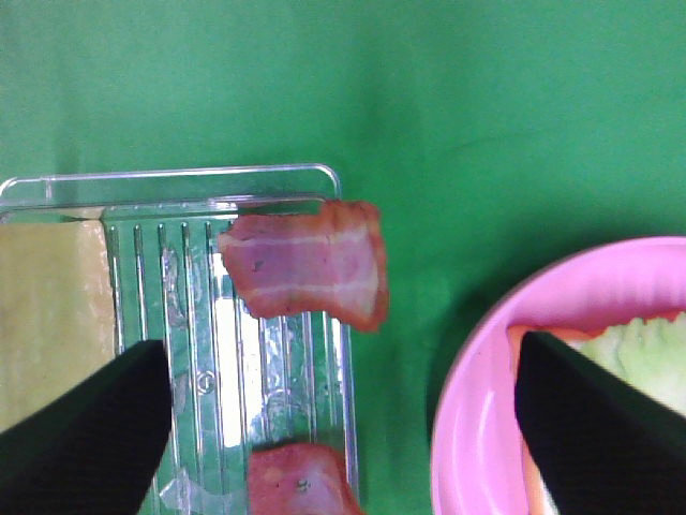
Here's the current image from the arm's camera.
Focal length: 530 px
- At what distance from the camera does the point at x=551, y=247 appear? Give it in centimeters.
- 26.1 centimeters
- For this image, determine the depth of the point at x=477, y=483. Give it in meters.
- 0.257 meters
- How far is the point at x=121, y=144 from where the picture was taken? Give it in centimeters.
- 24.9 centimeters
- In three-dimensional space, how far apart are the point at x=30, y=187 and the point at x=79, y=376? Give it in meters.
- 0.086 meters
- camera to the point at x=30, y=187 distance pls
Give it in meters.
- 0.205 meters
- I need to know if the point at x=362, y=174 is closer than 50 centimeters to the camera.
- yep
